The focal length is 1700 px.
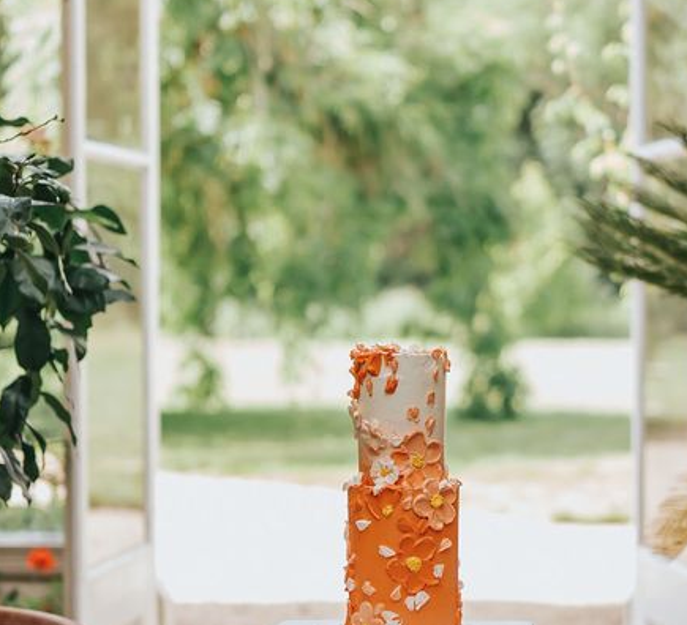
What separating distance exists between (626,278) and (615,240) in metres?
0.10

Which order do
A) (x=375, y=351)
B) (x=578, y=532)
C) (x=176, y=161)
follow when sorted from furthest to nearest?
(x=176, y=161), (x=578, y=532), (x=375, y=351)

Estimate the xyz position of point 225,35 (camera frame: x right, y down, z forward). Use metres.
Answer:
(-0.83, -1.94, 12.00)

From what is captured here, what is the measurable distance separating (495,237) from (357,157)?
1888mm

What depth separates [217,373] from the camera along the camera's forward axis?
14506mm

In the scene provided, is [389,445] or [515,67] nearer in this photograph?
[389,445]

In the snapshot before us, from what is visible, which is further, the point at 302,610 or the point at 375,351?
the point at 302,610

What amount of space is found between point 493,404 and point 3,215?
42.3ft

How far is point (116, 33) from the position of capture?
5.39 meters

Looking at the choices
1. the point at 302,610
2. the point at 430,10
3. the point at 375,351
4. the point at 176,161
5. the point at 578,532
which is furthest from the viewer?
the point at 430,10

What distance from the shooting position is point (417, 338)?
16.4 meters

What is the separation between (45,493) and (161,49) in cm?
526

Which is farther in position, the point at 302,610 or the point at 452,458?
the point at 452,458

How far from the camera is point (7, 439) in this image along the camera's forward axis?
3193 millimetres

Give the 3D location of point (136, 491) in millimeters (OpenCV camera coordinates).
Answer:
(-669, 579, 5500)

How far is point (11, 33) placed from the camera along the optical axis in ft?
23.7

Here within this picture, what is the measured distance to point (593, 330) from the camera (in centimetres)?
1704

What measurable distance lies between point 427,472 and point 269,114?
397 inches

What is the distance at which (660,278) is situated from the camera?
4.25m

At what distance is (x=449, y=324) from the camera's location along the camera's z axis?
15.8 metres

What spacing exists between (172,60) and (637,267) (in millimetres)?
7981

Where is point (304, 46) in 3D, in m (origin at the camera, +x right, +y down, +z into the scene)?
(-0.28, -1.91, 12.31)

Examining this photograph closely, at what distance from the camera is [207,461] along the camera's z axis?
13512mm
